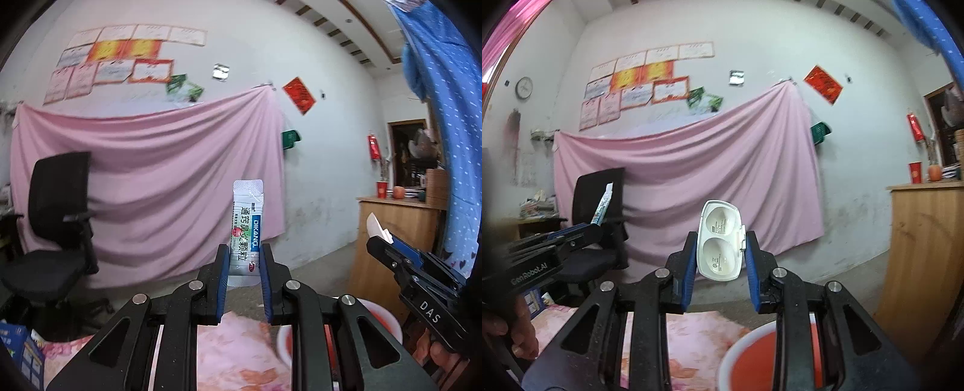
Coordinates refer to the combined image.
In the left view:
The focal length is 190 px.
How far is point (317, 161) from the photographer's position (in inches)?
61.69

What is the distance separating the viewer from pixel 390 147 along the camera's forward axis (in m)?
2.632

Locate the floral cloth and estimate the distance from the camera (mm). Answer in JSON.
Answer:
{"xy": [238, 355], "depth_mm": 239}

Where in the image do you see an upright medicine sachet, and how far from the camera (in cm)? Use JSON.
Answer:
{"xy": [247, 228], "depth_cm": 12.3}

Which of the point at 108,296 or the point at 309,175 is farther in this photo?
the point at 309,175

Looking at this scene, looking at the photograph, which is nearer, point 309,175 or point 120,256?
point 120,256

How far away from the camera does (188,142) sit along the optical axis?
3.230ft

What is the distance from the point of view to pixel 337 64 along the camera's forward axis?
1.771m

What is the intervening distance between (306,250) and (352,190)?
1008 mm

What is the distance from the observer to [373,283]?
64.5 cm

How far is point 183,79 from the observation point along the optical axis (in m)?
0.949

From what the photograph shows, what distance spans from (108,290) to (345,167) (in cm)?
241.4

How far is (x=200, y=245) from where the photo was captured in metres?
1.035

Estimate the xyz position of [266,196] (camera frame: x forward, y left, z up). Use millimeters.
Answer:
(1238, -169, 46)

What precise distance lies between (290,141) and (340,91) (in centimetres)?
144.7

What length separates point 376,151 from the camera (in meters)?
2.126

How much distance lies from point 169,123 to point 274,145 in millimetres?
700

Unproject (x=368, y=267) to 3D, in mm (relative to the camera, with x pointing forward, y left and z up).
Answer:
(681, -595, -303)

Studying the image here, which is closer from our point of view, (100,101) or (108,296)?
(100,101)
